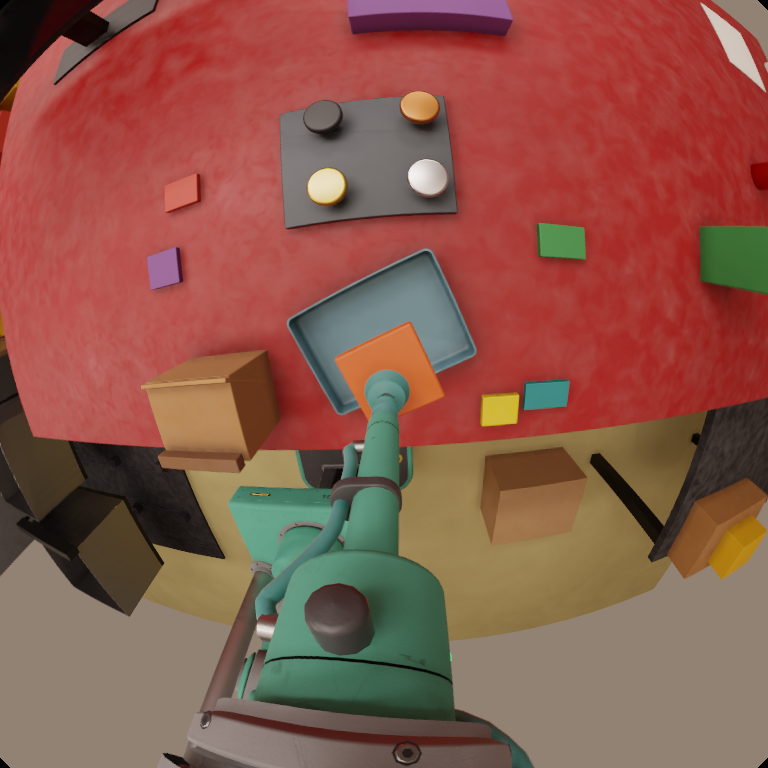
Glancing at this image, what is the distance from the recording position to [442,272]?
396 millimetres

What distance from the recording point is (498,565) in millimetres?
1871

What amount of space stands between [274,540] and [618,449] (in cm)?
186.5

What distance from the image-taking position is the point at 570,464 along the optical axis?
1.383m

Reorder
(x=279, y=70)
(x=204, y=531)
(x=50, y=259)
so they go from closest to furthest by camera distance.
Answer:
(x=279, y=70) → (x=50, y=259) → (x=204, y=531)

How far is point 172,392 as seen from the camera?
36.6 cm

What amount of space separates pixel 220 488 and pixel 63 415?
1.314 metres

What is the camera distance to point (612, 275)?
1.343 feet

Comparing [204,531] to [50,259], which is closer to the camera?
[50,259]

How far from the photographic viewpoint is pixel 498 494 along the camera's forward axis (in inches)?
51.97

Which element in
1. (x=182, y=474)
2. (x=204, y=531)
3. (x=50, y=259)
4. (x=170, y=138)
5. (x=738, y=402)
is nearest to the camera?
(x=170, y=138)

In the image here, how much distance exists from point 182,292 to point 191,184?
0.591 ft

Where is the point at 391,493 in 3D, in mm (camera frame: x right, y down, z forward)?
(3, 40, 114)

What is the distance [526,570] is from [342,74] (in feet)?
8.617

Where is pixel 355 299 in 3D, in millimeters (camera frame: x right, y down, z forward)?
(-40, -119, 444)

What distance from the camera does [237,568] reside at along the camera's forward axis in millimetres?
2015

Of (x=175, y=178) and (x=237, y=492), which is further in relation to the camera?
(x=237, y=492)

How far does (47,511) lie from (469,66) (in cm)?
225.3

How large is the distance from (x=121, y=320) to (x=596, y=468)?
6.771 ft

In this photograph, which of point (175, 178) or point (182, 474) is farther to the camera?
point (182, 474)

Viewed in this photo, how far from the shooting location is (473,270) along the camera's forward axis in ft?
1.395

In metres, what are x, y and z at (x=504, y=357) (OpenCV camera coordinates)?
(0.183, -0.040, 0.465)

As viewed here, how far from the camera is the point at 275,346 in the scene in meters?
0.475
